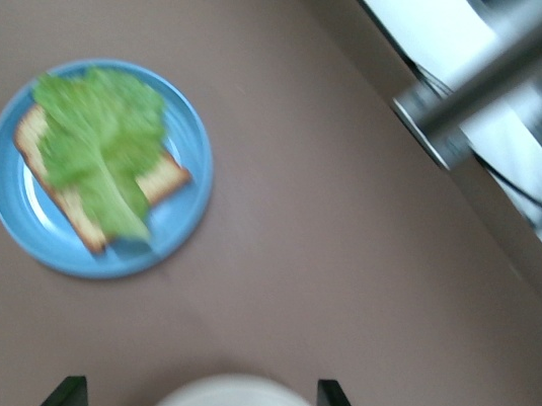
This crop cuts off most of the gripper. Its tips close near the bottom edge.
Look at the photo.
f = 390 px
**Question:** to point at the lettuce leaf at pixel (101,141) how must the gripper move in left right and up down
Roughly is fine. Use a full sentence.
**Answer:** Getting the TCP in line with the lettuce leaf at pixel (101,141) takes 9 cm left and 13 cm up.

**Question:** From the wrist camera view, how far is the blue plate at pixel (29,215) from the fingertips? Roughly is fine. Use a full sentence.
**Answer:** Measured at the fingertips, my distance to the blue plate at pixel (29,215) is 25 cm.

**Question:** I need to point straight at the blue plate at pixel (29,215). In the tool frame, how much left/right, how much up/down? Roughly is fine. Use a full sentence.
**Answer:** To center the blue plate at pixel (29,215) on the tool axis, the gripper moves 16 cm left and 6 cm up.

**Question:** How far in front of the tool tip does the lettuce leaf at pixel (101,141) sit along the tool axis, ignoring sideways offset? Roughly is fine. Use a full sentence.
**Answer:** The gripper's remaining advance to be level with the lettuce leaf at pixel (101,141) is 17 cm.

